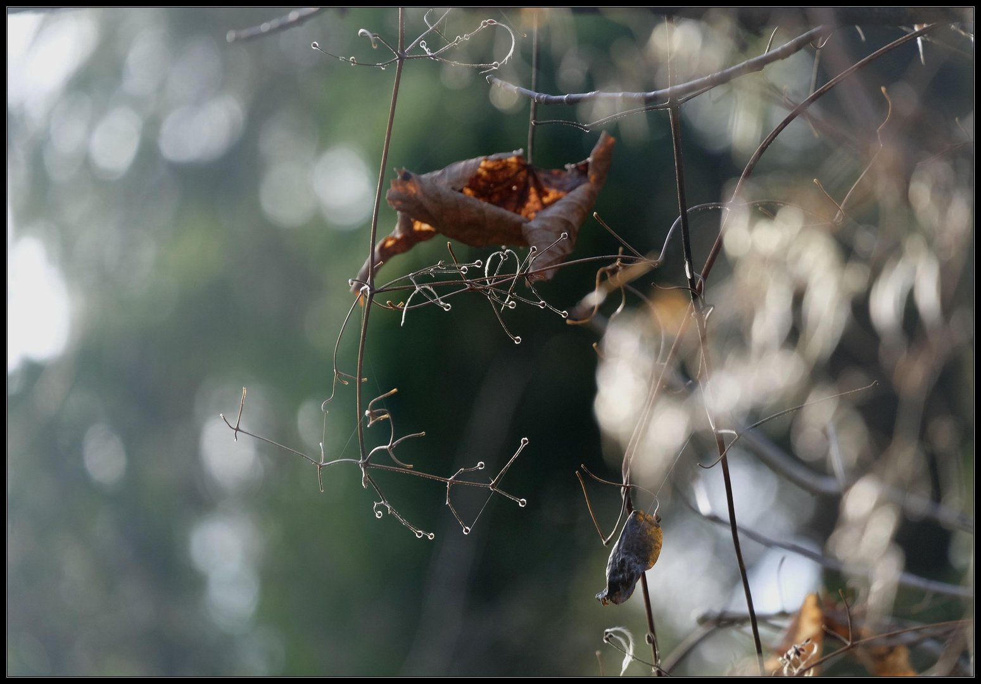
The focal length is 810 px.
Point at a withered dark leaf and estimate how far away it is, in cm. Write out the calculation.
Pixel: (494, 205)
Edge pixels: (375, 246), (602, 183)
Span in the image = sqrt((602 - 375)^2 + (246 - 183)^2) = 236 px
True span ≈ 7.9 cm
Depth = focal length * true span / span in the image = 810 * 7.9 / 236 = 27.1 cm
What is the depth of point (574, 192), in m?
0.274
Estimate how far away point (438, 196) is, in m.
0.264
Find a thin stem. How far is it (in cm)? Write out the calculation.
Pixel: (705, 378)
Edge pixels: (670, 111), (760, 672)
Span in the image = sqrt((760 - 670)^2 + (672 - 111)^2) = 568 px
True span ≈ 16.3 cm
Depth = focal length * true span / span in the image = 810 * 16.3 / 568 = 23.2 cm
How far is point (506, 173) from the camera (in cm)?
28.0
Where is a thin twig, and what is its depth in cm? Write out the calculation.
Pixel: (676, 88)
Edge pixels: (491, 82), (826, 30)
Span in the image = sqrt((826 - 491)^2 + (82 - 30)^2) = 339 px
True span ≈ 9.7 cm
Depth = focal length * true span / span in the image = 810 * 9.7 / 339 = 23.2 cm
